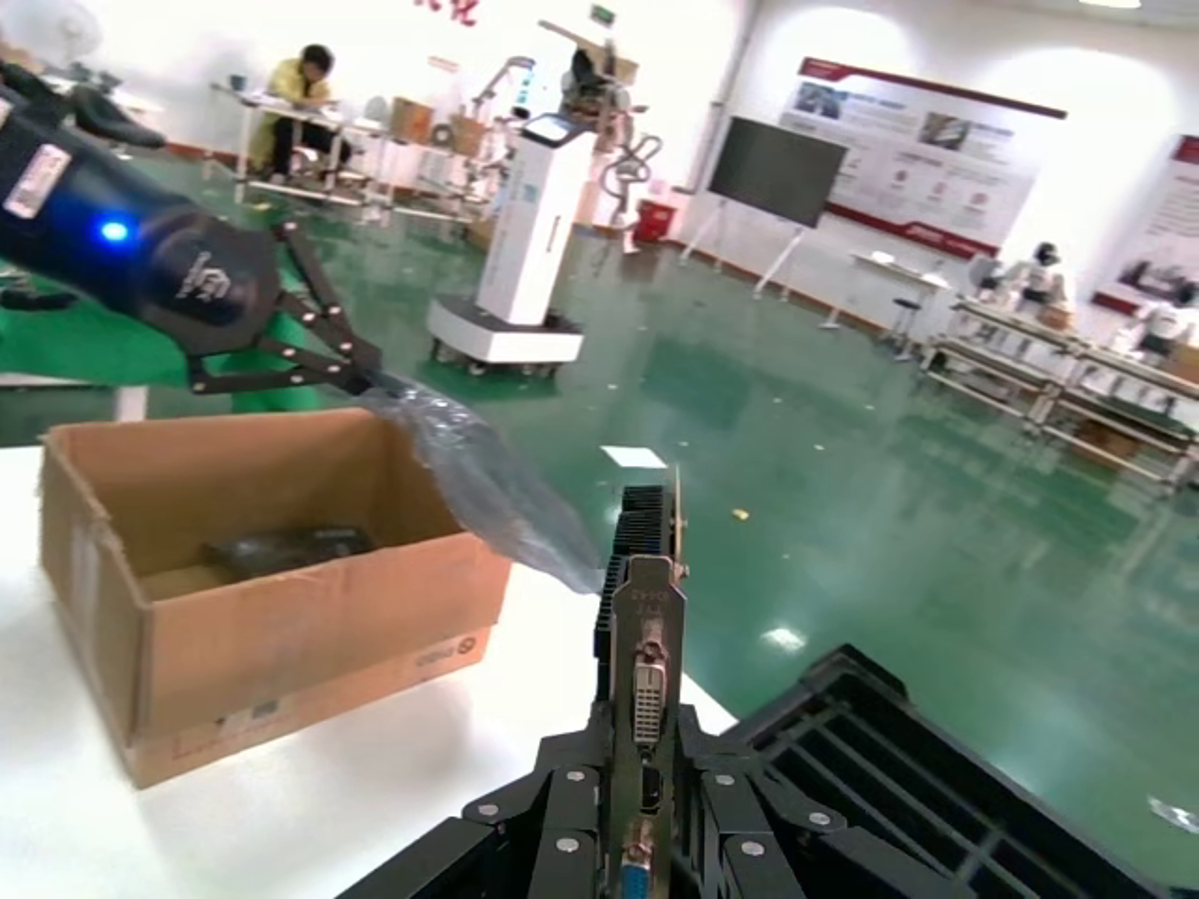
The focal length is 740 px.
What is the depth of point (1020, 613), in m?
2.91
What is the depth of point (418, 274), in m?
4.65
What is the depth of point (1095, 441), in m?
5.52
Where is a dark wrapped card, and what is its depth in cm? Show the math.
Location: (283, 547)
Opposite edges: (221, 564), (359, 532)
Apparent span = √((359 − 221)² + (564 − 532)²) = 142 px
True span ≈ 14.1 cm
Distance = focal length × true span ÷ apparent span = 740 × 14.1 ÷ 142 = 73.5 cm
